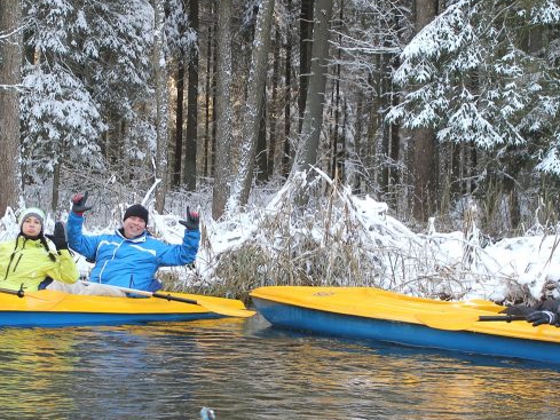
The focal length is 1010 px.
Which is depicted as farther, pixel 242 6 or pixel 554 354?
pixel 242 6

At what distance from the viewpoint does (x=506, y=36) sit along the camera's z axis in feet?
45.2

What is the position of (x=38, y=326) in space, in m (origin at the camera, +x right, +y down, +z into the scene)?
(-2.07, 1.00, 8.59)

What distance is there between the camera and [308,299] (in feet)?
28.9

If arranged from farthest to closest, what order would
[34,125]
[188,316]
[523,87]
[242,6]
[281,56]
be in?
[281,56] → [242,6] → [34,125] → [523,87] → [188,316]

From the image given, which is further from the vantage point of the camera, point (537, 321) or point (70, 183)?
point (70, 183)

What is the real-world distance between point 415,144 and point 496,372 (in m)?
8.72

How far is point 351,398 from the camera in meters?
5.85

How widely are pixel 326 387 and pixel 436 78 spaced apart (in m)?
8.47

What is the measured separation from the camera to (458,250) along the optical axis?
1039cm

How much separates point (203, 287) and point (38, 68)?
32.0 ft

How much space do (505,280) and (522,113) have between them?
4272mm

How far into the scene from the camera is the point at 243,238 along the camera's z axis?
35.5 feet

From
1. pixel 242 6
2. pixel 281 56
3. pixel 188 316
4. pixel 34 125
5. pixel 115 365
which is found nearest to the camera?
pixel 115 365

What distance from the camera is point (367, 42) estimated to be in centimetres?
1895

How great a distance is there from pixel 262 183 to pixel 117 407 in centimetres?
2153

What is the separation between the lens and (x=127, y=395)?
5.68 metres

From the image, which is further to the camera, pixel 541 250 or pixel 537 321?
pixel 541 250

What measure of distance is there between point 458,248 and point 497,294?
0.71m

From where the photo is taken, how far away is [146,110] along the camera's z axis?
24990 millimetres

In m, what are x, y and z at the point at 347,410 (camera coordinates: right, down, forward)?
(0.37, 1.10, 5.50)

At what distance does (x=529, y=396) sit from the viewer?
241 inches

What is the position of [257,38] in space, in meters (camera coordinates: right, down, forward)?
(-0.38, -2.84, 16.79)
